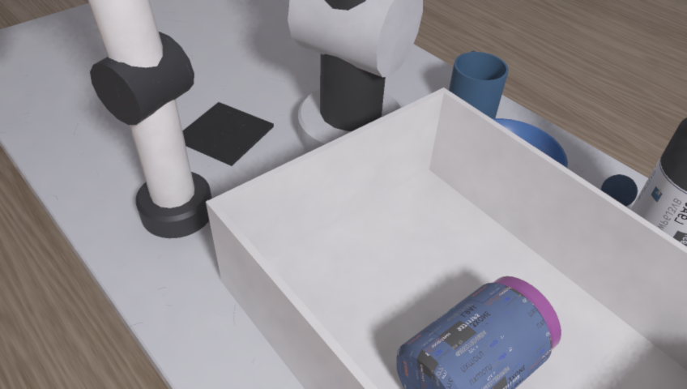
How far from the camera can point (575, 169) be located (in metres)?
0.730

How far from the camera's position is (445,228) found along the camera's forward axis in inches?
25.47

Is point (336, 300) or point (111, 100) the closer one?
point (111, 100)

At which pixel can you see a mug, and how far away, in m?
(480, 89), 0.728 m

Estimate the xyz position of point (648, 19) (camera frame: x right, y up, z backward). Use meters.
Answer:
(1.267, 0.729, -2.363)

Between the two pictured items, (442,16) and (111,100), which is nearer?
(111,100)

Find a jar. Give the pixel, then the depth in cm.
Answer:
(483,340), 45.3 cm

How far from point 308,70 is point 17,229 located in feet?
3.311

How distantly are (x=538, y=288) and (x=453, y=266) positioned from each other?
0.294ft

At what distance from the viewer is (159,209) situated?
0.610 meters

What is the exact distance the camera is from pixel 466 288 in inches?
23.23

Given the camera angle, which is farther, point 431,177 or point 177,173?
point 431,177

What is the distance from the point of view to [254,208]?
0.541m

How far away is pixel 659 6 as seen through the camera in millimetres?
2449

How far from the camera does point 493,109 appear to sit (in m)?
0.758

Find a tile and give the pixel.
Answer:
(225,133)

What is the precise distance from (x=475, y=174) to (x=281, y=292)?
0.305 m

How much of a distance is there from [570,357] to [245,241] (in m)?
0.325

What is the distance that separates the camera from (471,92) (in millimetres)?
735

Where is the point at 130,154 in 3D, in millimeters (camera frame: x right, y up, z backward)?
(-271, 51, -722)

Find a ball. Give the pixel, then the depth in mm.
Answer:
[620, 189], 657 mm
